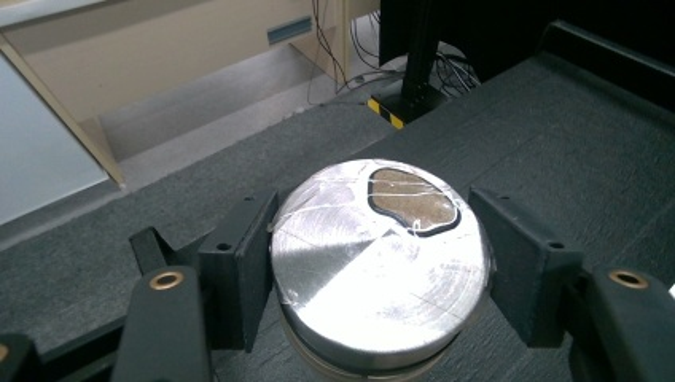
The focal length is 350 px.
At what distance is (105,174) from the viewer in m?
1.478

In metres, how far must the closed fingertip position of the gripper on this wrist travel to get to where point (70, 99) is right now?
1.513

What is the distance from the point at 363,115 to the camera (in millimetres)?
1902

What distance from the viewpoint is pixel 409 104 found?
5.520 ft

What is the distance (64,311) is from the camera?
121.8 cm

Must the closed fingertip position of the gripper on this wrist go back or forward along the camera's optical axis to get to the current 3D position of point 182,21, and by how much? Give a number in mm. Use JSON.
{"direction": "forward", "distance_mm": 1171}

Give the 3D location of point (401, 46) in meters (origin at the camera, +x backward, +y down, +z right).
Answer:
(-1.505, -0.631, 0.280)

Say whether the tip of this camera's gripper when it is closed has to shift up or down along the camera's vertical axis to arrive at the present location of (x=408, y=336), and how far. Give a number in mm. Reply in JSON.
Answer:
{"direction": "down", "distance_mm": 24}

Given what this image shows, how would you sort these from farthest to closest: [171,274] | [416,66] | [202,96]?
[202,96] > [416,66] > [171,274]

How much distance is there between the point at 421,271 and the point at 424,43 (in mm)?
1533

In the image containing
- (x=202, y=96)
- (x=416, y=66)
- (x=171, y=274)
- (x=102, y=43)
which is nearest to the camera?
(x=171, y=274)

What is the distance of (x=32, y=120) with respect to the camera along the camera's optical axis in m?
1.182

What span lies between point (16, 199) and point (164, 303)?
68.10 inches

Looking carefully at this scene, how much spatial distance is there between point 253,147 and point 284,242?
5.664 feet

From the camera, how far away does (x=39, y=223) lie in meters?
1.421

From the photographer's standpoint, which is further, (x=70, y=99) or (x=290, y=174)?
(x=290, y=174)

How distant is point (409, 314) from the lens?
77 millimetres

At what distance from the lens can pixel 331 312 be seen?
0.077 metres

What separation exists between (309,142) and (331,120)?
0.682 feet

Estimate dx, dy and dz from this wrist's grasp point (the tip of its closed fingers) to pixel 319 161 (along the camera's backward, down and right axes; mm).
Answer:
(-1566, -153, -100)

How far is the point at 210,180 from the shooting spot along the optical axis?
160.4cm

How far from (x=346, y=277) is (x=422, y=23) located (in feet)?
4.945

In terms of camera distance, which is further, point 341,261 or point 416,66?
point 416,66

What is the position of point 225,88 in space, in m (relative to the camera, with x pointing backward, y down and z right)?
(-2.015, -0.603, -0.657)

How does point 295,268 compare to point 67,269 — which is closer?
point 295,268

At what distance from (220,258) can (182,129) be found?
6.328 feet

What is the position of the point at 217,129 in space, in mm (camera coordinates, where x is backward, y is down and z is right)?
(-1812, -324, -632)
